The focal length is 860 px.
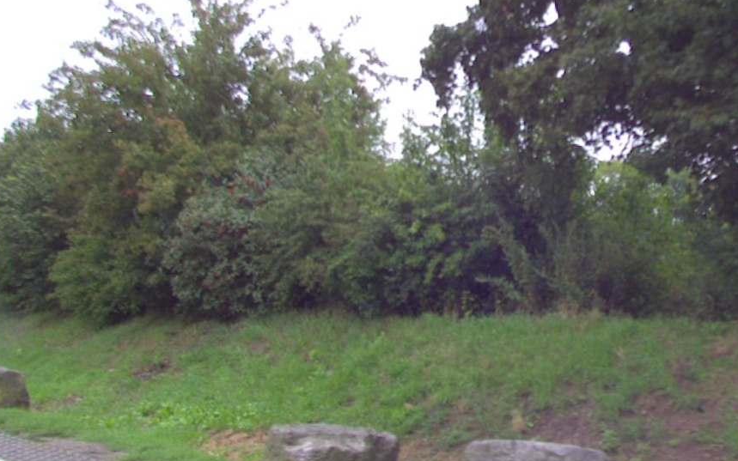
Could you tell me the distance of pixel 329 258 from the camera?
13.2 m

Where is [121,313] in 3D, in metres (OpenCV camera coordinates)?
(-5.62, 1.91, 20.82)

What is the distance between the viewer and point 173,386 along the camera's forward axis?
13.8m

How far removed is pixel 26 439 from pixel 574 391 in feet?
24.4

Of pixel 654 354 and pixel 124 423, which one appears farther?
pixel 124 423

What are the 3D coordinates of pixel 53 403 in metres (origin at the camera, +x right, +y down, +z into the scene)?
(-5.22, 2.85, 15.22)

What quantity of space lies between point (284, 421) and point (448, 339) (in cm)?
229

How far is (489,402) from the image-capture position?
9.02 m

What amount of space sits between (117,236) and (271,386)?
869 centimetres

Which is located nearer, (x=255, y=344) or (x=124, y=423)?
(x=124, y=423)

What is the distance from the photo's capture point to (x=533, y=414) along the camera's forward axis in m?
8.52

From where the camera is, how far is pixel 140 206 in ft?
57.2

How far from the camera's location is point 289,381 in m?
11.8

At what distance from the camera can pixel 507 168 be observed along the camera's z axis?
13.5m

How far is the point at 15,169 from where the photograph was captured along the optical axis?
24.0 meters

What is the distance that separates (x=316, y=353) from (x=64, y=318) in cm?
1168

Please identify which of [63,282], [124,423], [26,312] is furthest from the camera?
[26,312]

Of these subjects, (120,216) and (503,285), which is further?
(120,216)

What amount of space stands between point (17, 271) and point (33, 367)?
167 inches

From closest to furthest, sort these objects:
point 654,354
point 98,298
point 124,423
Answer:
1. point 654,354
2. point 124,423
3. point 98,298

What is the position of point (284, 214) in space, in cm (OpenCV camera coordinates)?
(-134, -24, 1458)

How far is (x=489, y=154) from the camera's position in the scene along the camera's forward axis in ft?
48.8

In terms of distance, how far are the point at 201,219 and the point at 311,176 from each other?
2.30 metres
